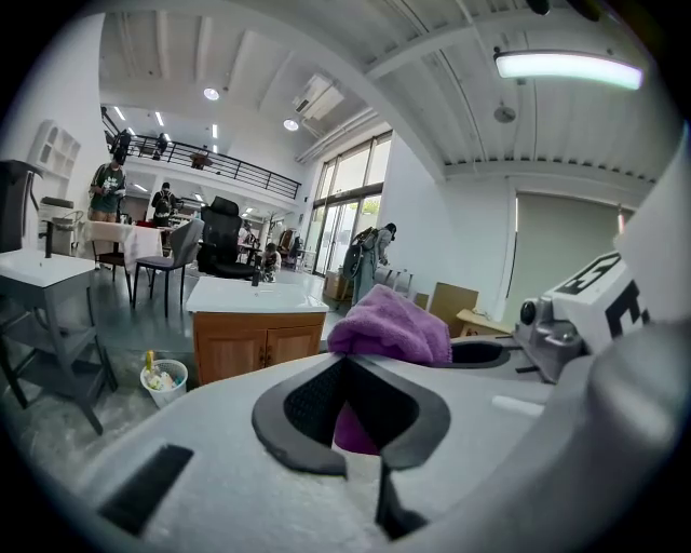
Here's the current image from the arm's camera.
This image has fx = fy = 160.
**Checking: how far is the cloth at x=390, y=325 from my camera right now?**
0.10 m.

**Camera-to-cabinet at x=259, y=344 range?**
Approximately 0.63 m.

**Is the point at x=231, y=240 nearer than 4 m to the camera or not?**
yes

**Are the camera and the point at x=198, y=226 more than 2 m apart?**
no

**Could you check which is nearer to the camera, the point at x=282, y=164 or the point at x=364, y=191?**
It's the point at x=364, y=191.

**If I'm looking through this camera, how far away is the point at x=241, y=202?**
It's roughly 5.08 m from the lens.

